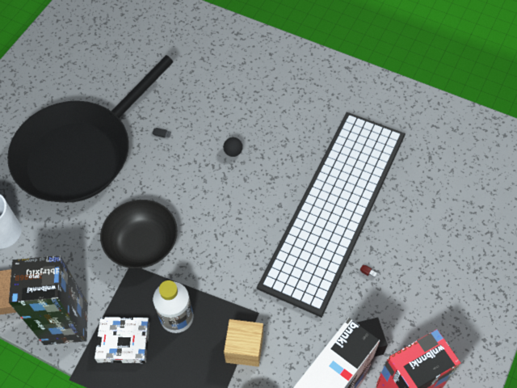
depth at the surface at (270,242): 1.41 meters.
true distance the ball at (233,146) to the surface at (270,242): 0.21 meters.
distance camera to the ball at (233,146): 1.48 meters.
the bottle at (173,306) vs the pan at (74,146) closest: The bottle.
